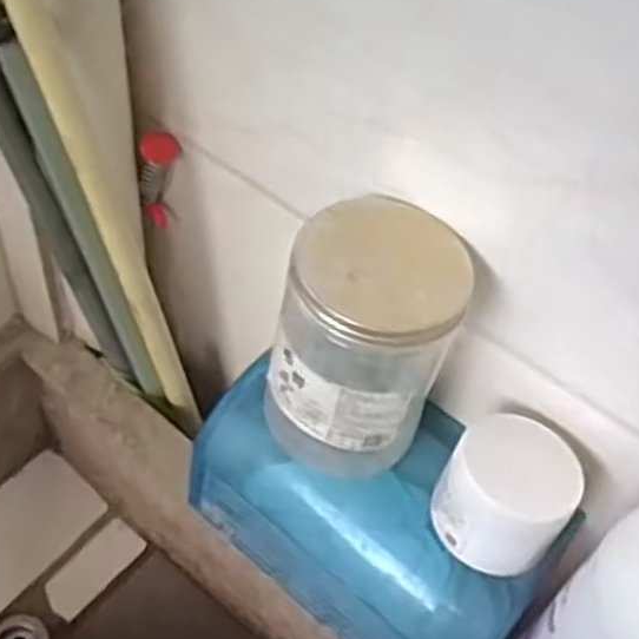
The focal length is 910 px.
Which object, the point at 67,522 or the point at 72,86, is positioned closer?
the point at 72,86

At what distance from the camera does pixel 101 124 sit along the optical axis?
55.2 cm

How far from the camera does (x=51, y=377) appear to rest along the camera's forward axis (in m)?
0.729

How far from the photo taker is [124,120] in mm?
585

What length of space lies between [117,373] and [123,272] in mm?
132

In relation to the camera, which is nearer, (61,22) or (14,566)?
(61,22)

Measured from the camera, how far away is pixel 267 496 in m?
0.592

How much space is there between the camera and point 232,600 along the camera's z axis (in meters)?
0.806

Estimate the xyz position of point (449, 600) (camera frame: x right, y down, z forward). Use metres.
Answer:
(0.073, 0.160, 0.547)

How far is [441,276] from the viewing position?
477mm

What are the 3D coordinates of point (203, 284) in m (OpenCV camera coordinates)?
(-0.096, -0.029, 0.736)

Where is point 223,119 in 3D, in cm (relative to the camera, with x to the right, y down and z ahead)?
(-6.3, -13.0, 57.7)

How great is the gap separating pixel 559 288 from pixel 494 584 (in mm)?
179

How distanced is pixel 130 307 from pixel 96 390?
12.3 cm

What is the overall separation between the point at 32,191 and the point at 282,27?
8.05 inches

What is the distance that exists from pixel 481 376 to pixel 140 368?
27.8cm

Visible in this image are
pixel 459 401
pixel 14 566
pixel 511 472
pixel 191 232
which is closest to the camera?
pixel 511 472

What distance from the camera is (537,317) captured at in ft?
1.682

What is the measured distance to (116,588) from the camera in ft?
2.702

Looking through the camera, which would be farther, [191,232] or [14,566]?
[14,566]

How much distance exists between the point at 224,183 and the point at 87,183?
108 mm

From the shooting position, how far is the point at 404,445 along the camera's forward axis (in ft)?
1.879

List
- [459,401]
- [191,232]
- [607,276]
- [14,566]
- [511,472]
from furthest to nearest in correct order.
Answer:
1. [14,566]
2. [191,232]
3. [459,401]
4. [511,472]
5. [607,276]
